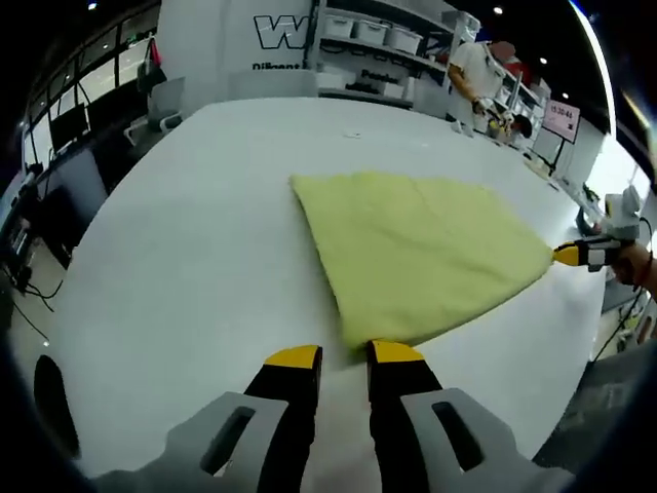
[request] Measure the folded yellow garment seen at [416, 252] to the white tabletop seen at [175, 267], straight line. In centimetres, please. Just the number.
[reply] 21.2
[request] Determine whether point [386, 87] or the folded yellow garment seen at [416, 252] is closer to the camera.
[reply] folded yellow garment seen at [416, 252]
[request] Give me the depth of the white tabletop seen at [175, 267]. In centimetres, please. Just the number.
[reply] 14.9
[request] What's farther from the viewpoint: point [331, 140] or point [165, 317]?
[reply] point [331, 140]
